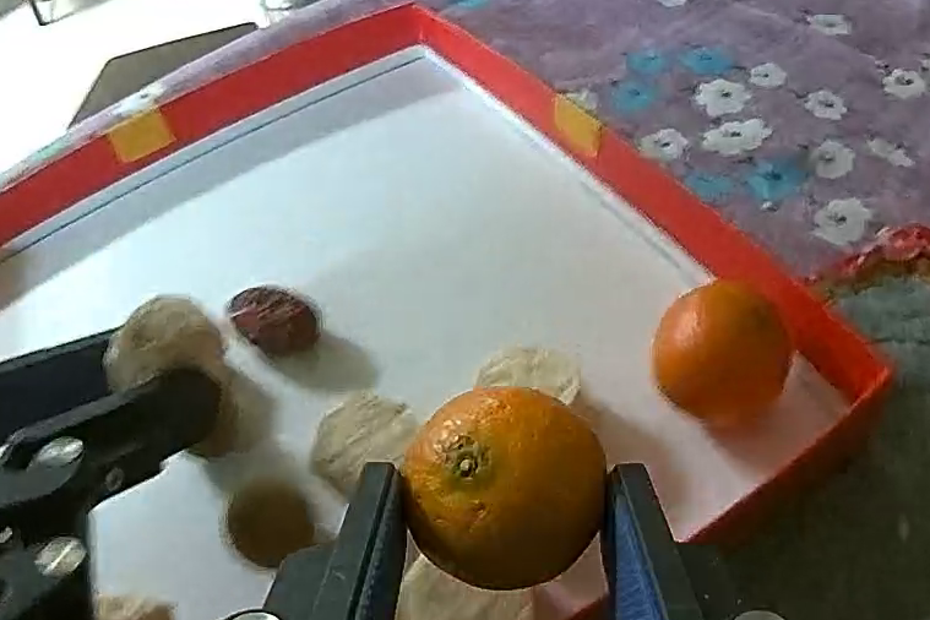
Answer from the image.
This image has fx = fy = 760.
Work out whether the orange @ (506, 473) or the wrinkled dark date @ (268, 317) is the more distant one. the wrinkled dark date
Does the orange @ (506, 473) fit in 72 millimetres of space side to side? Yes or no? yes
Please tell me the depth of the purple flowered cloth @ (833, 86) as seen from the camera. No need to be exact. approximately 29 centimetres
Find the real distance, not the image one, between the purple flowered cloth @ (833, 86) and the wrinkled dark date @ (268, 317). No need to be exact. approximately 24 centimetres
